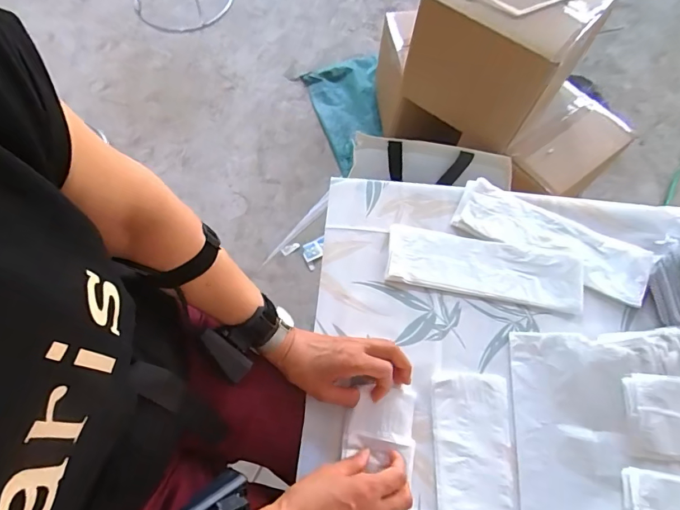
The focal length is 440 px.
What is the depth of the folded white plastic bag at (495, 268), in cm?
58.8
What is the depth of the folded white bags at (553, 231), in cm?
60.3
